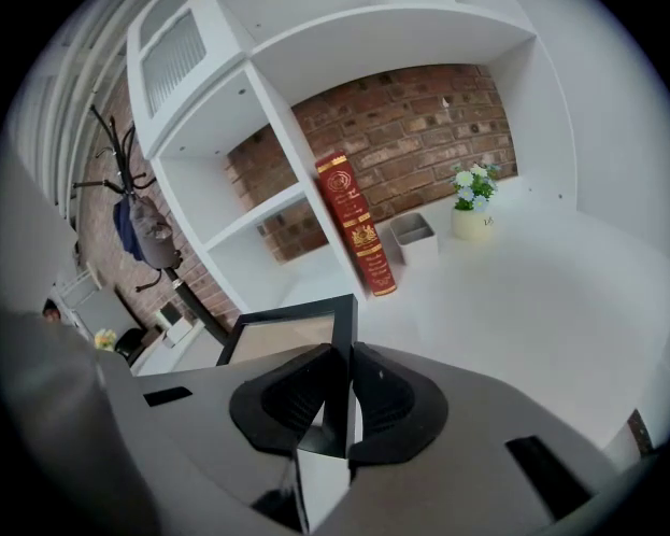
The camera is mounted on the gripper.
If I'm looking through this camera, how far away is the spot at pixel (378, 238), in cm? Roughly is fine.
The spot at pixel (378, 238) sits about 27 cm away.
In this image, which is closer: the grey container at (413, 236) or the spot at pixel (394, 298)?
That's the spot at pixel (394, 298).
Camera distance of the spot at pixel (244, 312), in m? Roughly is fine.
Estimated at 0.37 m.
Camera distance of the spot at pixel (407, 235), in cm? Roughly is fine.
The depth is 37 cm.
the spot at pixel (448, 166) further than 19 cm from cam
yes
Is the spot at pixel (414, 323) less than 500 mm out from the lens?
yes
